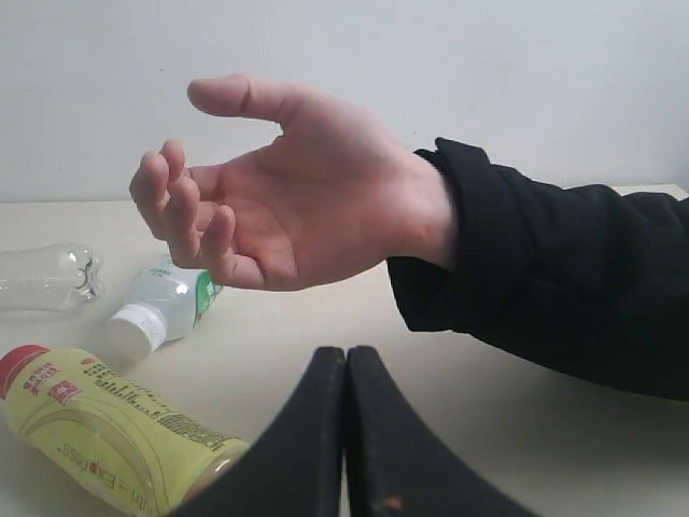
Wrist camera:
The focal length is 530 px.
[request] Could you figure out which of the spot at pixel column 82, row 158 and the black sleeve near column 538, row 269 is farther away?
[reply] The spot at pixel column 82, row 158, by depth.
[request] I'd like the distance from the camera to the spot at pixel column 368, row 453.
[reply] I'd estimate 7.6 cm.
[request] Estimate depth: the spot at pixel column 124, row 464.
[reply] Estimated at 27.6 cm.
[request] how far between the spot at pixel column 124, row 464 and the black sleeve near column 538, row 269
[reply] Around 23.2 cm.
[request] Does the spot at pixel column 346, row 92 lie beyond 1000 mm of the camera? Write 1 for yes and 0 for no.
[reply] 0
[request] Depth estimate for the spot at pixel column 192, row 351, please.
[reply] It's roughly 43.7 cm from the lens.
